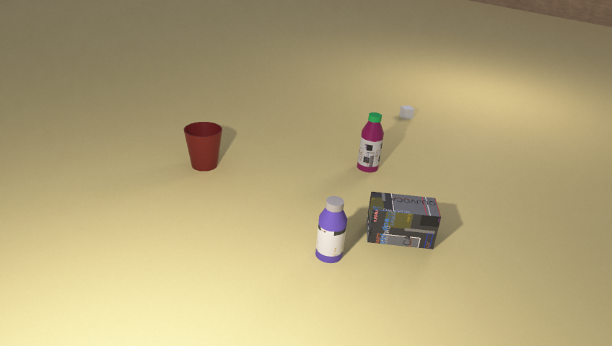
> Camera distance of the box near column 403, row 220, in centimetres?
Close to 83.1 centimeters.
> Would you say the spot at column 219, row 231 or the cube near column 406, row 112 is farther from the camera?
Looks like the cube near column 406, row 112.
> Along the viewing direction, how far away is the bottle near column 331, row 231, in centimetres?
Roughly 76.9 centimeters.
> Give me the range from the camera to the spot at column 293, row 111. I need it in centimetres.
Close to 141.0 centimeters.
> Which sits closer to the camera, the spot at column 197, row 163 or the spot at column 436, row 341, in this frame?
I'd say the spot at column 436, row 341.
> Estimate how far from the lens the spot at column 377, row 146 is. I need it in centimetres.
107.0 centimeters from the camera.
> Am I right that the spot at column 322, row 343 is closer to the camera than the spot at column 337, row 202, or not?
yes
